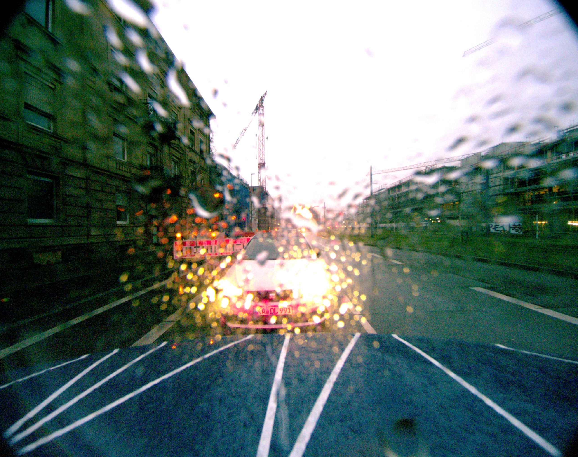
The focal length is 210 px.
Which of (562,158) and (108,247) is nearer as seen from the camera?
(108,247)

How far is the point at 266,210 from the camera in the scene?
36.0 m

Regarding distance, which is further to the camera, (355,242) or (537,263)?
(355,242)

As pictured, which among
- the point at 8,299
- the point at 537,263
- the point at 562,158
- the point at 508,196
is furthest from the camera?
the point at 508,196

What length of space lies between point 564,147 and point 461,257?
175ft

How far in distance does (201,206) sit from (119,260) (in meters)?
12.2

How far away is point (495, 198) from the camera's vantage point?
4478 centimetres

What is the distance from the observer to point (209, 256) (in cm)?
1091

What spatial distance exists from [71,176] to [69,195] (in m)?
0.86

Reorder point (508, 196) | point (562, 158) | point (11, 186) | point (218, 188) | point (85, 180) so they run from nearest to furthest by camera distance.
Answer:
point (11, 186)
point (85, 180)
point (218, 188)
point (562, 158)
point (508, 196)

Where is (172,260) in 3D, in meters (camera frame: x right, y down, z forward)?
(-5.73, 1.60, 10.18)

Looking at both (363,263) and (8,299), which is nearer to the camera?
(8,299)

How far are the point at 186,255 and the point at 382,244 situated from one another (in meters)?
13.3

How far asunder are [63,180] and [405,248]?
17667mm

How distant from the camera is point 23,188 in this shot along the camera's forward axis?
7359 millimetres

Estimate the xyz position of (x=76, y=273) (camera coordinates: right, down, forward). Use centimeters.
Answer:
(-762, 161, 740)

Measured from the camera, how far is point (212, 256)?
10977 millimetres

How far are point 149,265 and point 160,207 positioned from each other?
7541mm

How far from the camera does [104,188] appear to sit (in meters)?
10.4

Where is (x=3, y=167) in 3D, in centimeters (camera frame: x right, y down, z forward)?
(-940, -200, 681)

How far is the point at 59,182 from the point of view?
336 inches

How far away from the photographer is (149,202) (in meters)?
14.9

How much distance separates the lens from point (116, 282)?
6694mm
